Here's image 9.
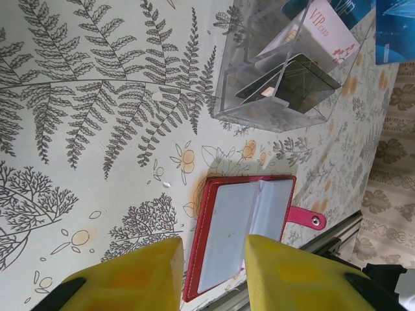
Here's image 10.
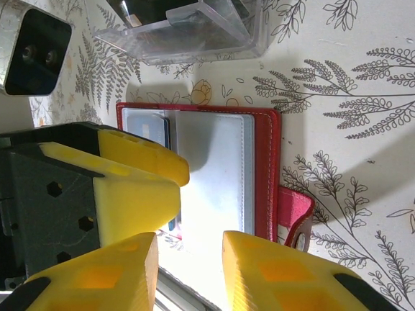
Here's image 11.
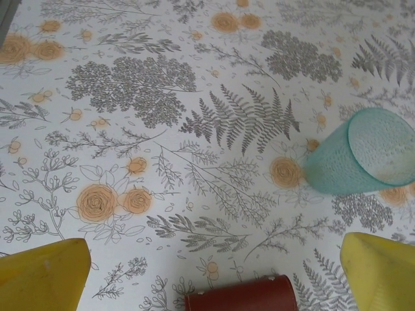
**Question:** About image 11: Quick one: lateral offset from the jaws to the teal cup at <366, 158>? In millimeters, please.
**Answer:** 166 millimetres to the right

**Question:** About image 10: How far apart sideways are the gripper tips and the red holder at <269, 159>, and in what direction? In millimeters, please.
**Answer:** 42 millimetres to the right

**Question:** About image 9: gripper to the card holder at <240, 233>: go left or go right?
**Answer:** right

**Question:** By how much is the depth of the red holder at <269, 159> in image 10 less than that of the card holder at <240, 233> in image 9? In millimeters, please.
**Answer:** 90 millimetres

